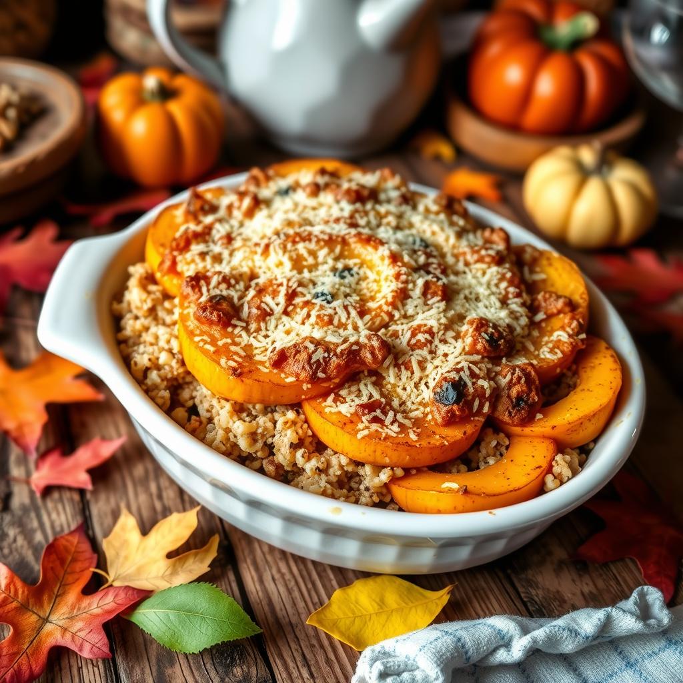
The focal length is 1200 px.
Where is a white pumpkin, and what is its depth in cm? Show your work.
Pixel: (589, 197)
Endpoints: (524, 182), (655, 211)
Span in pixels = √((655 − 524)² + (211 − 182)²) = 134 px
Real span ≈ 9.1 cm
Distance from the camera = focal length × real span / span in pixels = 1200 × 9.1 / 134 = 81.5 cm
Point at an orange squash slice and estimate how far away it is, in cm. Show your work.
Pixel: (390, 446)
Endpoints: (311, 428), (467, 447)
Span in pixels = √((467 − 311)² + (447 − 428)²) = 157 px
Real span ≈ 7.2 cm
Distance from the camera = focal length × real span / span in pixels = 1200 × 7.2 / 157 = 55.0 cm
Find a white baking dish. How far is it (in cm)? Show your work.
Pixel: (292, 505)
Endpoints: (38, 337), (575, 505)
Span in pixels = √((575 − 38)² + (505 − 337)²) = 563 px
Real span ≈ 26.7 cm
Distance from the camera = focal length × real span / span in pixels = 1200 × 26.7 / 563 = 56.9 cm
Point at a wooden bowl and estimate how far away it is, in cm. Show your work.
Pixel: (525, 143)
Endpoints: (450, 135), (633, 137)
Span in pixels = √((633 − 450)² + (137 − 135)²) = 183 px
Real span ≈ 13.5 cm
Distance from the camera = focal length × real span / span in pixels = 1200 × 13.5 / 183 = 88.5 cm
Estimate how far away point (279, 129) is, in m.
0.867
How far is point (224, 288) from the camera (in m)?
0.589
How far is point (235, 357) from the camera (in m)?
0.560
